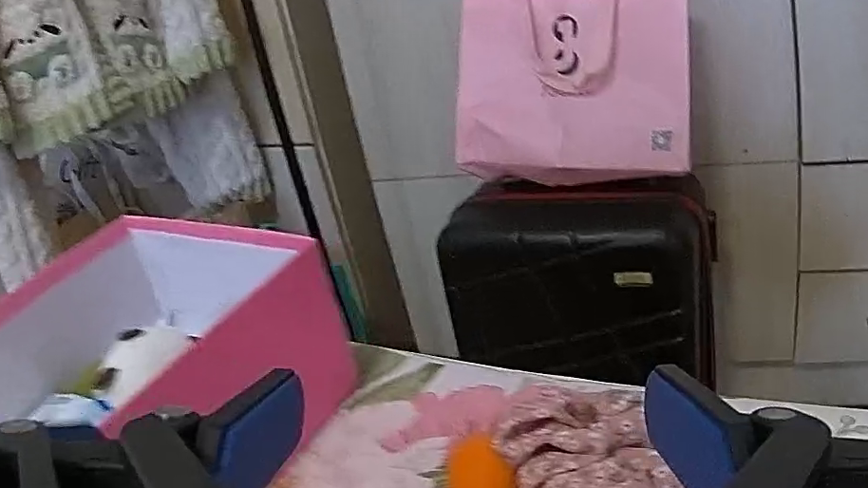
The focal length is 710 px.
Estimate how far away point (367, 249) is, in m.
1.473
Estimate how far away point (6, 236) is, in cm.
98.8
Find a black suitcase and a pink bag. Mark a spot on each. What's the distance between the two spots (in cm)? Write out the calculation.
Black suitcase: at (590, 283), depth ≈ 88.8 cm
Pink bag: at (574, 72), depth ≈ 88.8 cm
Offset across the image ≈ 27.0 cm
Depth offset = 88.8 - 88.8 = 0.0 cm
Straight-line distance = sqrt(offset across the image^2 + depth offset^2) = sqrt(27.0^2 + 0.0^2) = 27.0 cm
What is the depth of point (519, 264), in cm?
91.4
